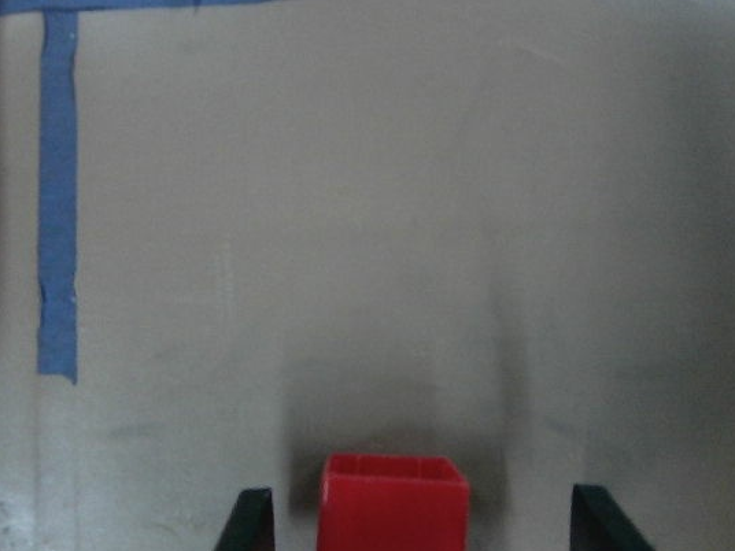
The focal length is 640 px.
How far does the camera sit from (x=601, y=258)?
0.565 feet

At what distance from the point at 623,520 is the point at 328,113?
123 mm

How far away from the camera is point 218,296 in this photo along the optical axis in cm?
17.1

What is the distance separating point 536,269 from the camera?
0.564 feet

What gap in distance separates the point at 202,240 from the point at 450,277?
6.8 cm

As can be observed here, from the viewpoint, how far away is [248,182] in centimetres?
17.4

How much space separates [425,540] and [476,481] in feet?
0.122

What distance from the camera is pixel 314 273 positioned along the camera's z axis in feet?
0.563

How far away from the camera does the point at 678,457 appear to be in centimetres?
16.7

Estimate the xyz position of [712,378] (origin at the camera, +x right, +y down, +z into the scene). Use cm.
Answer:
(9.2, 2.8, 16.9)

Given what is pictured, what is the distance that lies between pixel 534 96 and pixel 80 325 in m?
0.138

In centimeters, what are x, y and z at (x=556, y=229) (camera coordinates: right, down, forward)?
(5.1, -1.2, 17.3)

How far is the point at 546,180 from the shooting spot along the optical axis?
0.573 ft

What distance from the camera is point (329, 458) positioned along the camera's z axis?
15.8cm

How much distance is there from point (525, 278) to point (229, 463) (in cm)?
9.2

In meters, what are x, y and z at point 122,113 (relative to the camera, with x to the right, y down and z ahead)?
(-0.067, -0.045, 0.176)

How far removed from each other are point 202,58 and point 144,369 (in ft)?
0.284

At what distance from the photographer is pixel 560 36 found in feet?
0.588
